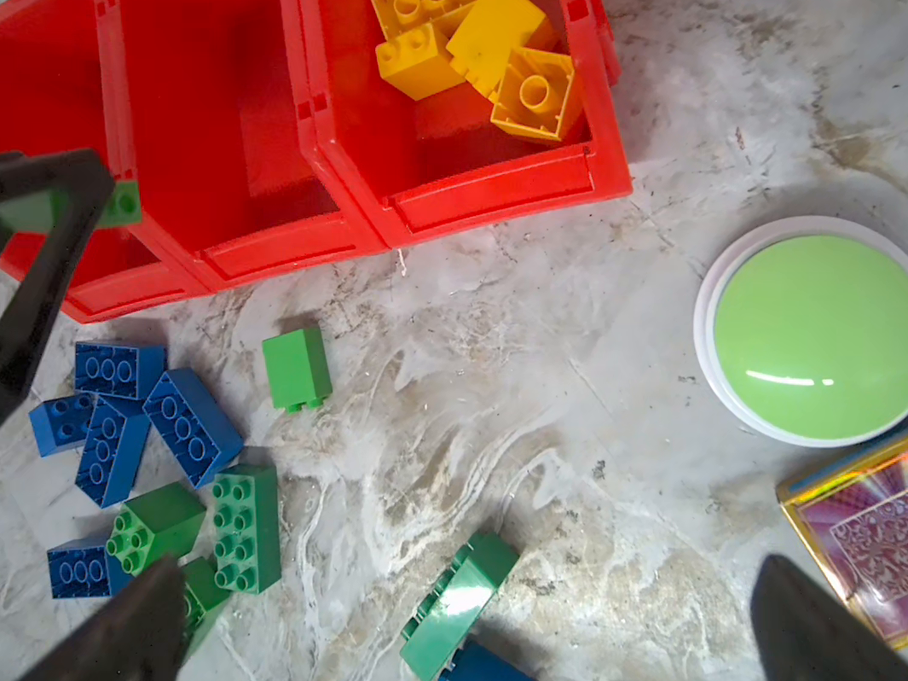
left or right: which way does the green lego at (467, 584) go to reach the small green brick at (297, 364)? left
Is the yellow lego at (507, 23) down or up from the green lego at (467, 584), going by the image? up
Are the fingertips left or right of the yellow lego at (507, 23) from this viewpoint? left
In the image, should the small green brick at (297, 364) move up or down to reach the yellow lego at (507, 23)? up
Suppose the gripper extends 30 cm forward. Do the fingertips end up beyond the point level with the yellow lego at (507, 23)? yes
